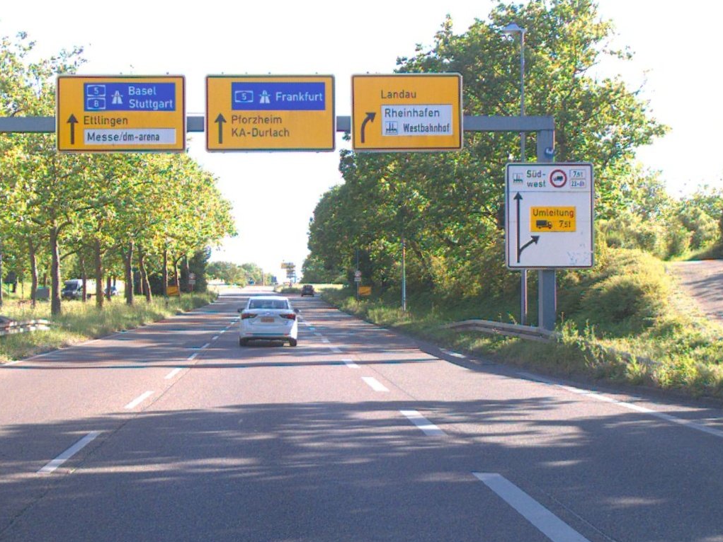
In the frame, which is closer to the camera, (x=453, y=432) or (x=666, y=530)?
(x=666, y=530)

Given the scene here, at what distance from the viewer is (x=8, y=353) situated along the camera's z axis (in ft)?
84.9

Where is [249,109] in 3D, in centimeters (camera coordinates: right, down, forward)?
(-301, -414, 3057)

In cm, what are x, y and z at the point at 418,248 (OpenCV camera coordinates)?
(350, -131, 7058)

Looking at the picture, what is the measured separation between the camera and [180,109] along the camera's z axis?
30.4 metres

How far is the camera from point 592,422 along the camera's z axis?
14.9 metres

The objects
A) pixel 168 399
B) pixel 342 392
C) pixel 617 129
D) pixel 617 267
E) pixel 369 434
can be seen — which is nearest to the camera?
pixel 369 434

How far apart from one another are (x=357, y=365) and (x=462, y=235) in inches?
1062

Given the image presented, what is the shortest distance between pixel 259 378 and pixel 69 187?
29745mm

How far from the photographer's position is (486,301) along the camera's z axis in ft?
168

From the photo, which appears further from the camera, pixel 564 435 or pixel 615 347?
pixel 615 347

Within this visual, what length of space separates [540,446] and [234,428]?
3611 mm

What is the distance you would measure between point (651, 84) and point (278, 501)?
2880 cm

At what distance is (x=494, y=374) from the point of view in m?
23.9

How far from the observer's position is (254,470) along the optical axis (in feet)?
33.9

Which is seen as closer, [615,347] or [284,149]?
[615,347]

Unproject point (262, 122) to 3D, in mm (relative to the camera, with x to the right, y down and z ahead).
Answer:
(-2660, -3797, 30548)

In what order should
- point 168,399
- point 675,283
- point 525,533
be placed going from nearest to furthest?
point 525,533 → point 168,399 → point 675,283

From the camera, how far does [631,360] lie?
20993 mm

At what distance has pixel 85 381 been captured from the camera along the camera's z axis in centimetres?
2052

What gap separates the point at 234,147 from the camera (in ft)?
100

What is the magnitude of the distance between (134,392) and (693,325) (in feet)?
37.6

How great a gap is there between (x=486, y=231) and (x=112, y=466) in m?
42.2
